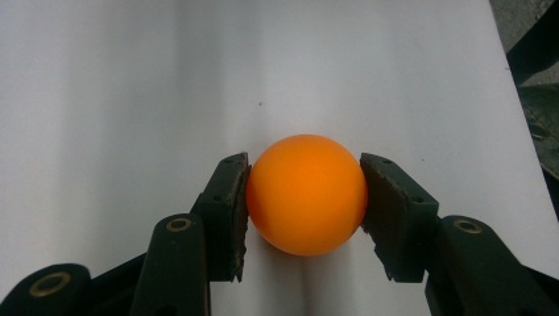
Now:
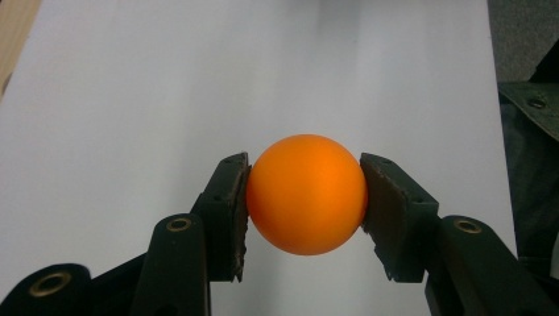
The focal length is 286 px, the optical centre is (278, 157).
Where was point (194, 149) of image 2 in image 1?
out of view
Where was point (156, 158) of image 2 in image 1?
out of view
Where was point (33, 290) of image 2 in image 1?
on the gripper
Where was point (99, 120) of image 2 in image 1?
out of view
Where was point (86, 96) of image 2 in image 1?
out of view
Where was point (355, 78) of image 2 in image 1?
hidden
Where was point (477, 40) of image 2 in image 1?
[488, 77]
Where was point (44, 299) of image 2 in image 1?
on the gripper
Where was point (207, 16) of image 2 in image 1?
out of view
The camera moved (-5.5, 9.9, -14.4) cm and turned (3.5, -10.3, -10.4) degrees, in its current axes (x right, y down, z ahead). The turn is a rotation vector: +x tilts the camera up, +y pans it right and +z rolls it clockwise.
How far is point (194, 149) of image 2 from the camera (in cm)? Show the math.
Same point in image 1: out of view, so can't triangulate
Depth by eye: about 26.5 cm
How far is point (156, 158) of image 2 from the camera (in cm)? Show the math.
Same point in image 1: out of view, so can't triangulate
Depth by eye: about 26.7 cm
